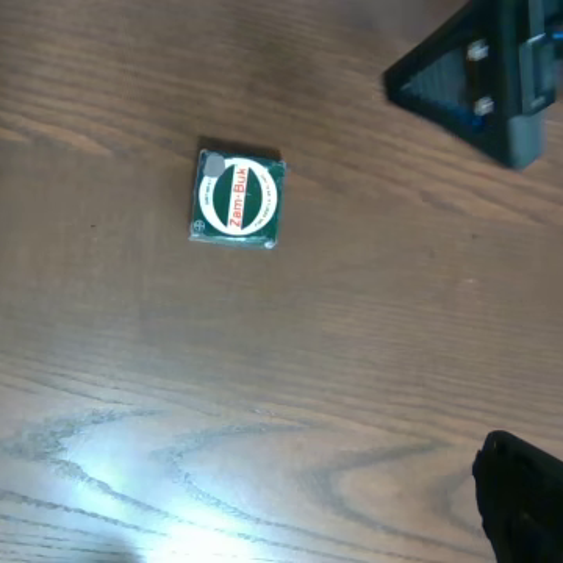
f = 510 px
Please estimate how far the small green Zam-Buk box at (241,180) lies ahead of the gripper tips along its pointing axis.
Around 28.8 cm
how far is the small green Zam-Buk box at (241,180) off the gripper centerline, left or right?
Right: 1.1 cm
